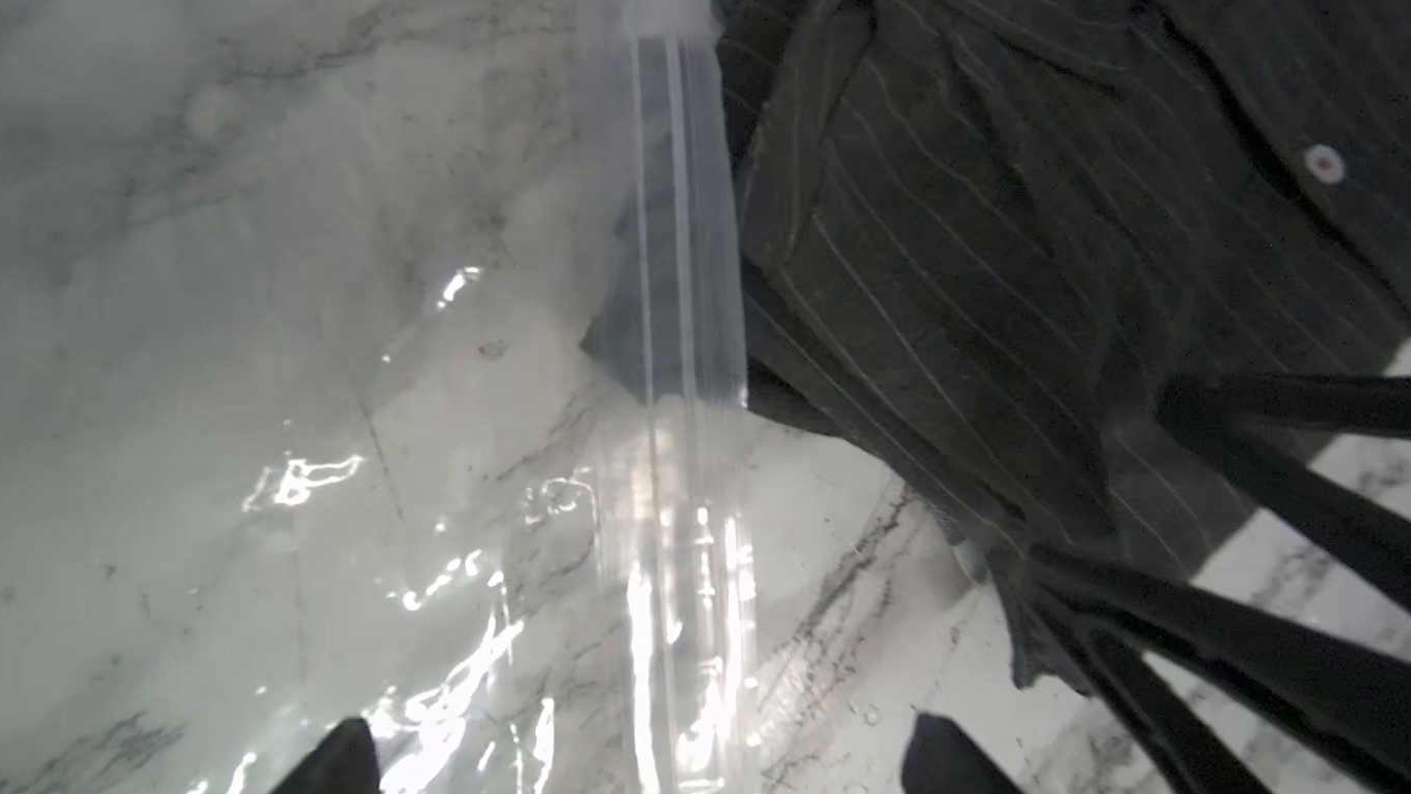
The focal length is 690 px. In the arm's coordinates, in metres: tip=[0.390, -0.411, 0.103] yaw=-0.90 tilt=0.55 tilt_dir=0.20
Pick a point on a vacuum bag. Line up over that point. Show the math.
Vacuum bag: pixel (479, 588)
Spot straight below the gripper: (542, 571)
Offset right in the picture ~ -0.015 m
Offset up in the picture ~ -0.003 m
Picture right, in the arm's axes = (cos(yaw), sin(yaw)) = (cos(-0.90), sin(-0.90)) = (0.622, -0.783)
Picture up, in the arm's axes = (-sin(yaw), cos(yaw)) = (0.783, 0.622)
Move = offset right * picture right + offset up * picture up = -0.015 * (0.622, -0.783) + (-0.003) * (0.783, 0.622) = (-0.012, 0.010) m
Goal = tip + move = (0.390, -0.411) + (-0.012, 0.010) = (0.378, -0.401) m
Distance to move = sqrt((-0.012)**2 + 0.010**2) = 0.016 m
Lined up before moving (within 0.02 m)? 0.016 < 0.02, so yes
